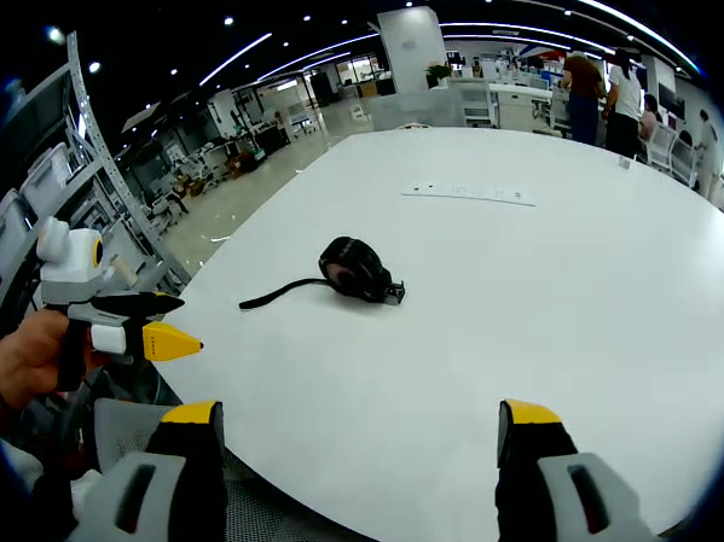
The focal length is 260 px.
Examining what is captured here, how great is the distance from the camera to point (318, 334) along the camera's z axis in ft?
1.118

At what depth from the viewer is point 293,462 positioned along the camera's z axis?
21.9 cm

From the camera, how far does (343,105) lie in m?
5.098

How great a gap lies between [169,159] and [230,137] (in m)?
1.618

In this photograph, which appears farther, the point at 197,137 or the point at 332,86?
the point at 332,86

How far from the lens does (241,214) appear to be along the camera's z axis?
9.043 feet

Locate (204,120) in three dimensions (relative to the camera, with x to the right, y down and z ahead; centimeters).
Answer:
(-371.1, -365.3, 446.2)

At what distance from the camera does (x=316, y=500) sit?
18.3 centimetres

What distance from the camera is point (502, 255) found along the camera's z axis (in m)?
0.356

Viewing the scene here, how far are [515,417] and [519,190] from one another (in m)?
0.541

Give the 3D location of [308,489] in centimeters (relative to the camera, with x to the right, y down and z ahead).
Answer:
(-5.7, 23.0, 19.3)

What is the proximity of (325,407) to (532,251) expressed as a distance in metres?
0.376

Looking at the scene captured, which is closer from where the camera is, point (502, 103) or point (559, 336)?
point (559, 336)

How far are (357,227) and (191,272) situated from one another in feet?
7.899

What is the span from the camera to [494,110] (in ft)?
7.331

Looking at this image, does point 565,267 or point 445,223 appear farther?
point 445,223

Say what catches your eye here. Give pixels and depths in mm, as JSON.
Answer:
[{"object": "tape measure", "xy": [357, 267], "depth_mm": 316}]

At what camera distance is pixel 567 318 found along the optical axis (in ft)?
0.822
